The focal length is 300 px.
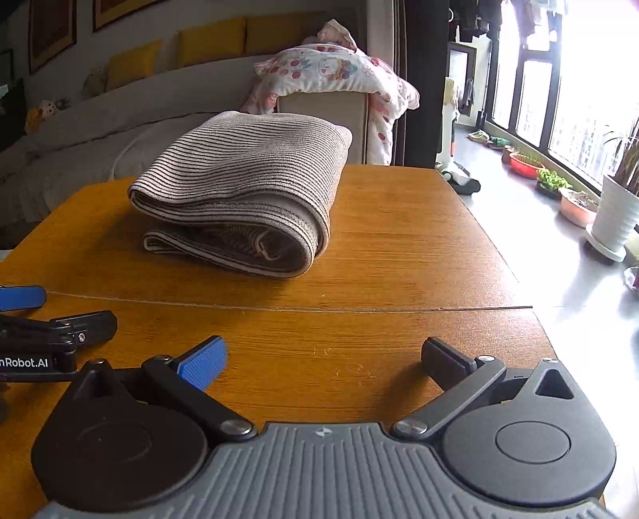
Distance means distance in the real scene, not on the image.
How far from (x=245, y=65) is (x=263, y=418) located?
1.521 meters

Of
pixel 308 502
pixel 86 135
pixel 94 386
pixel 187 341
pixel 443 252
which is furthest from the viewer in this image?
pixel 86 135

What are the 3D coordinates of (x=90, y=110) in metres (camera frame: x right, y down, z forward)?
(-1.451, -1.003, 1.229)

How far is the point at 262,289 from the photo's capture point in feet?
0.647

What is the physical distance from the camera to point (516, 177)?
1967mm

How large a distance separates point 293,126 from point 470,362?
238 millimetres

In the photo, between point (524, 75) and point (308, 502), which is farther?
point (524, 75)

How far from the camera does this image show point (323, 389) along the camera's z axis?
0.141 m

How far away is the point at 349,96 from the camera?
2.173 ft

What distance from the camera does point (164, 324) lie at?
0.170 metres

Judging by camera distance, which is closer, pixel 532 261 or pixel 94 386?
pixel 94 386

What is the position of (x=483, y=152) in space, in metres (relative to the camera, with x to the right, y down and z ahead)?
(1.562, -1.166, 2.456)

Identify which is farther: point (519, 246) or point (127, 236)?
point (519, 246)

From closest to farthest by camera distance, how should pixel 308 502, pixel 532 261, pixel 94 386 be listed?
pixel 308 502 → pixel 94 386 → pixel 532 261

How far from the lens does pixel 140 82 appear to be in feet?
3.897

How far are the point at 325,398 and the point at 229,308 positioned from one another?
0.086 metres

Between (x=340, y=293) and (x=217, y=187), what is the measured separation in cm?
11.6

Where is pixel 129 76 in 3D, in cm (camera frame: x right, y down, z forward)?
(-115.7, -116.1, 121.2)

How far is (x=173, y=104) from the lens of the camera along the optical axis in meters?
1.242

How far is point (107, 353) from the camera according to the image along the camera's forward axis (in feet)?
0.485

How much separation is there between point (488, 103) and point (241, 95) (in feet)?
10.804

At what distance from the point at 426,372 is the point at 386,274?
0.281ft

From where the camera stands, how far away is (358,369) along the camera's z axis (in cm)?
15.0
